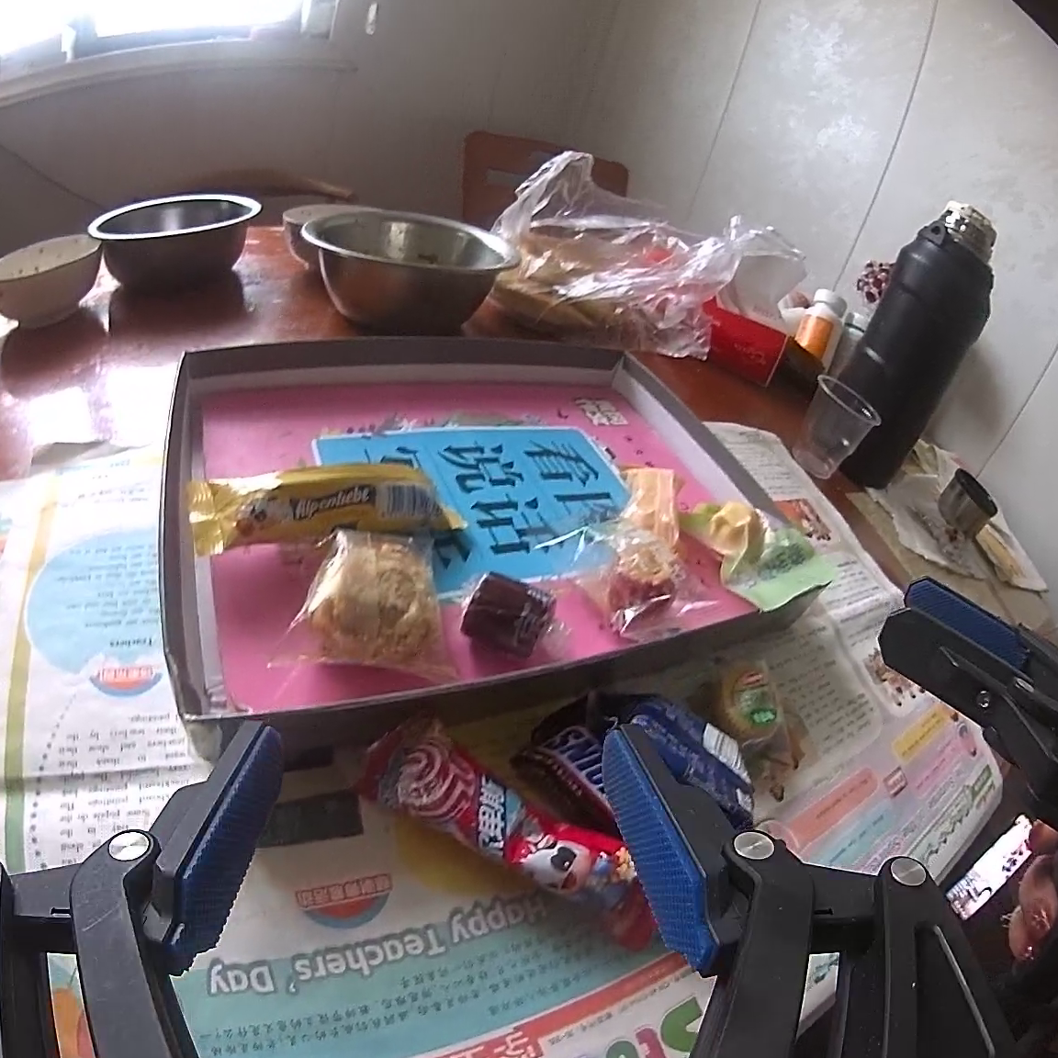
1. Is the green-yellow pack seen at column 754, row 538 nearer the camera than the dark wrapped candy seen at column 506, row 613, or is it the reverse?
dark wrapped candy
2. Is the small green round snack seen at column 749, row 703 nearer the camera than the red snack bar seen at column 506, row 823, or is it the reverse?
red snack bar
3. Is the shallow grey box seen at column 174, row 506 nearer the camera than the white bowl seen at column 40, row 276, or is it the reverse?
shallow grey box
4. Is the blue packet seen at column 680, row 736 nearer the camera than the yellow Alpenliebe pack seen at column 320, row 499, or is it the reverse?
blue packet
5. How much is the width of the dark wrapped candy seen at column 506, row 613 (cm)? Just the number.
3.1
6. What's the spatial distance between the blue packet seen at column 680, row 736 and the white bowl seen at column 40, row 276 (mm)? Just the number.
512
